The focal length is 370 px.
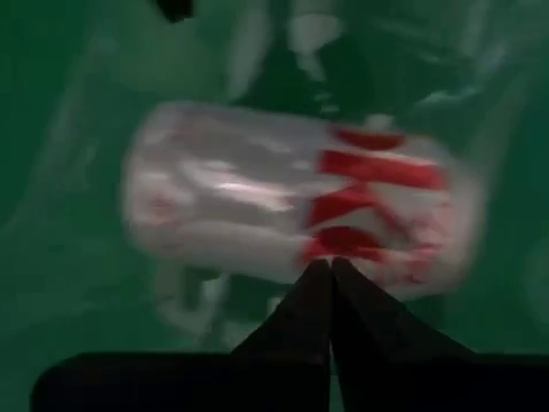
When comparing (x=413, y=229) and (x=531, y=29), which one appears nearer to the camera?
(x=413, y=229)

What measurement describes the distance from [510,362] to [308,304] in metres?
0.04

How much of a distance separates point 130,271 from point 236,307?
0.06 metres

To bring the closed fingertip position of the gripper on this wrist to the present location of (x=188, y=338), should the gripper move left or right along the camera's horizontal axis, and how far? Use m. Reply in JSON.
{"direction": "left", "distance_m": 0.060}

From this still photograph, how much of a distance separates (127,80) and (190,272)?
0.12m

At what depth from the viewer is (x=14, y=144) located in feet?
0.73

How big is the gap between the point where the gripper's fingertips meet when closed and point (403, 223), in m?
0.04

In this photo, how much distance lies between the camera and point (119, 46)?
21.9 cm

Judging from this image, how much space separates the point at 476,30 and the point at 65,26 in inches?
9.22

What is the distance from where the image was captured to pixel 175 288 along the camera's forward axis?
7.91 inches

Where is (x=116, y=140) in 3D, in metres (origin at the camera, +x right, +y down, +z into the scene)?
(-0.090, -0.037, 0.214)

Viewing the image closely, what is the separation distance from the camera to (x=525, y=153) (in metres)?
0.19

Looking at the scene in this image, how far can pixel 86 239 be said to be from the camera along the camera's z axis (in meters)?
0.21

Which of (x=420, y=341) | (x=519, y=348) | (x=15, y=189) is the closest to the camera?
(x=420, y=341)

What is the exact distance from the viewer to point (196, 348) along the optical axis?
7.74 inches

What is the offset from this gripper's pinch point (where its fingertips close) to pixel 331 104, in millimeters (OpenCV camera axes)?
(16, -74, 93)

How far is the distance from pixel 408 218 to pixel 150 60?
0.17m

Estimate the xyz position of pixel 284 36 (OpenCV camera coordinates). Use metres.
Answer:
(0.006, -0.095, 0.207)

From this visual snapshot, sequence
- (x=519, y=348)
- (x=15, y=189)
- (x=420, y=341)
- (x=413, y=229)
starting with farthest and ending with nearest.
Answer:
(x=15, y=189), (x=519, y=348), (x=413, y=229), (x=420, y=341)

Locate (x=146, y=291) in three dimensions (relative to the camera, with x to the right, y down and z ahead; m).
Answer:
(-0.069, 0.046, 0.203)

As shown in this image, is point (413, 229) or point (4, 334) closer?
point (413, 229)

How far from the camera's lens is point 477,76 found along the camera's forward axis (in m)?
0.19

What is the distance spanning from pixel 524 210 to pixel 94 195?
0.764 feet

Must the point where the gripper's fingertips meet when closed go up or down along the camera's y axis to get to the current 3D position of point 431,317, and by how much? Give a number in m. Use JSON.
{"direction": "down", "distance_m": 0.038}

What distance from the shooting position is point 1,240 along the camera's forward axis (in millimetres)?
216

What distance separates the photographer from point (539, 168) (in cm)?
18.9
